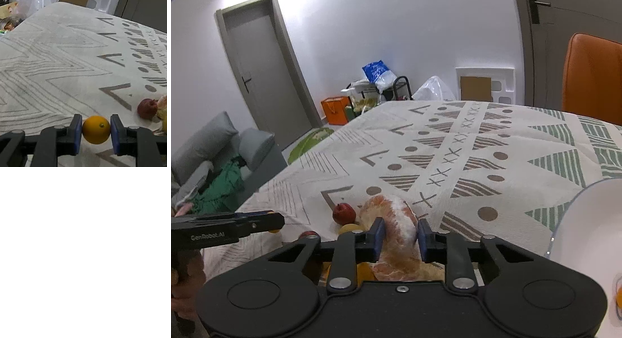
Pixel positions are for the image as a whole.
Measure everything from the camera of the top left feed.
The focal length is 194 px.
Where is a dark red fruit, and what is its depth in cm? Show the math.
Pixel: (147, 108)
Edges: (144, 119), (149, 98)
Size in the image = √((149 − 144)² + (119 − 98)²) = 22 px
Real size ≈ 2.5 cm
Distance = focal length × real size ÷ size in the image = 194 × 2.5 ÷ 22 = 22.0 cm
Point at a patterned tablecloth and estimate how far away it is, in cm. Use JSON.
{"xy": [47, 68], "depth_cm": 23.6}
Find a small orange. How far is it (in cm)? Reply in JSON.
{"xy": [96, 129], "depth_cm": 12.9}
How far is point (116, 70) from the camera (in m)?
0.28
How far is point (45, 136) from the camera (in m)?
0.09
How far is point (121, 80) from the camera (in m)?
0.26
